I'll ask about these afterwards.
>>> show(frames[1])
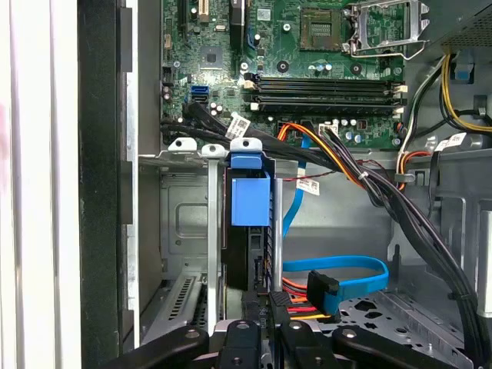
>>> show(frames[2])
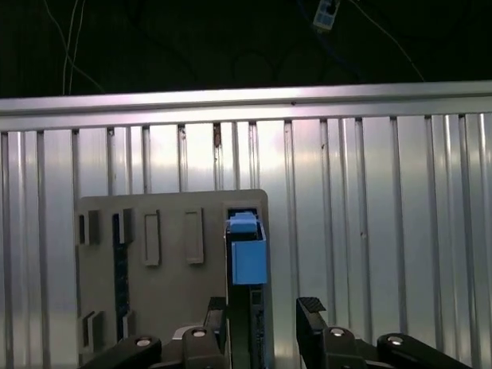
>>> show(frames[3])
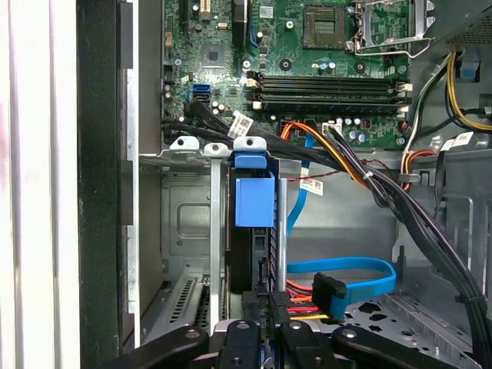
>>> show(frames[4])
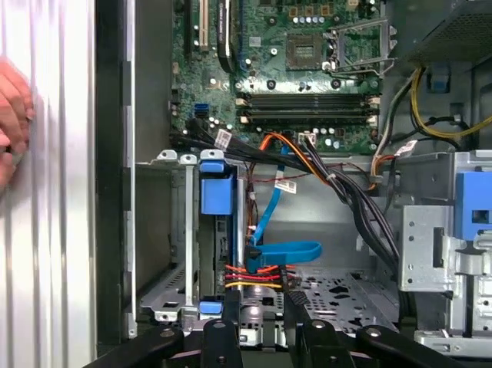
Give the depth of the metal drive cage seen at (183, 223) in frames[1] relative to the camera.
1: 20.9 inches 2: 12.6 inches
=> 2
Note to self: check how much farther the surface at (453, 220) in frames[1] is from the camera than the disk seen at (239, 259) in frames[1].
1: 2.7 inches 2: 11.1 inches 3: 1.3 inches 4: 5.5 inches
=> 1
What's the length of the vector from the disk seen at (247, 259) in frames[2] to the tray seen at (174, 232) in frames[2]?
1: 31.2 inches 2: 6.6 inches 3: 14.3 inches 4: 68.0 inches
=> 2
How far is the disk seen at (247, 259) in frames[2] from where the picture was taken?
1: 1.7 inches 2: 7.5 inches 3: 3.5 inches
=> 2
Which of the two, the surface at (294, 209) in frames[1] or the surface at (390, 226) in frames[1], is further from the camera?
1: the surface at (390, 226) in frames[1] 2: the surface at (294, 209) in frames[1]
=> 1
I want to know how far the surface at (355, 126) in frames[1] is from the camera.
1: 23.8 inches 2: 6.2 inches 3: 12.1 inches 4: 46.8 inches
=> 3
